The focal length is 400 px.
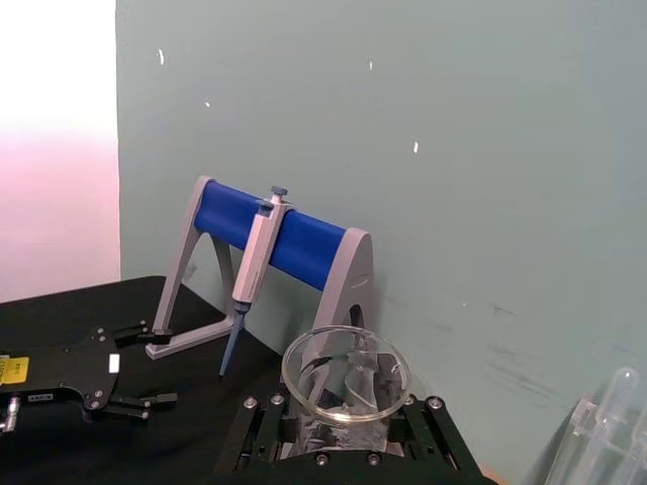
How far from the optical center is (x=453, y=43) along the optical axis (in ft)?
1.303

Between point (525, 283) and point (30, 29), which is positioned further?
point (30, 29)

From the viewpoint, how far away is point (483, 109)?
1.263 feet

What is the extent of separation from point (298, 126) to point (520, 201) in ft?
1.030

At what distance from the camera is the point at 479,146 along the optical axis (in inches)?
15.46

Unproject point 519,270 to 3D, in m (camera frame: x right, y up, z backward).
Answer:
(0.191, -0.027, -0.382)

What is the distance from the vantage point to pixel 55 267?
3.231ft

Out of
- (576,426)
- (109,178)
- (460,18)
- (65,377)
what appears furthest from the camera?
(109,178)

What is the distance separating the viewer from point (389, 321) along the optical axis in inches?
19.59

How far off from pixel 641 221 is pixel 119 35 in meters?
1.048

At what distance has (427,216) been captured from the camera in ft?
1.452

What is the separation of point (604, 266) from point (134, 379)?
56.4 centimetres

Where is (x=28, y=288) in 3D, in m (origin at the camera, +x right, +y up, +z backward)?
(-0.709, -0.111, -0.956)

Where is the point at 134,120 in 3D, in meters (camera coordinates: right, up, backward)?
(-0.432, 0.284, -0.920)

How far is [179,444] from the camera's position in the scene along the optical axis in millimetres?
452

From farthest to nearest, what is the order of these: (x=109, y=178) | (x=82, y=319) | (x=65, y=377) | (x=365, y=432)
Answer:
(x=109, y=178)
(x=82, y=319)
(x=65, y=377)
(x=365, y=432)

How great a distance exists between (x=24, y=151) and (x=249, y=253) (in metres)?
0.735

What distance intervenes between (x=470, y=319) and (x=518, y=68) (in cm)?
25.0

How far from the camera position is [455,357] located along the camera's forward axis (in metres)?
0.441

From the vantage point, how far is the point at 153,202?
0.912 m

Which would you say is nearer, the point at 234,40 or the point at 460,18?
the point at 460,18

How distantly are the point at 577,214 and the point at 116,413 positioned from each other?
439 millimetres

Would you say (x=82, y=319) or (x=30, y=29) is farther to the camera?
(x=30, y=29)
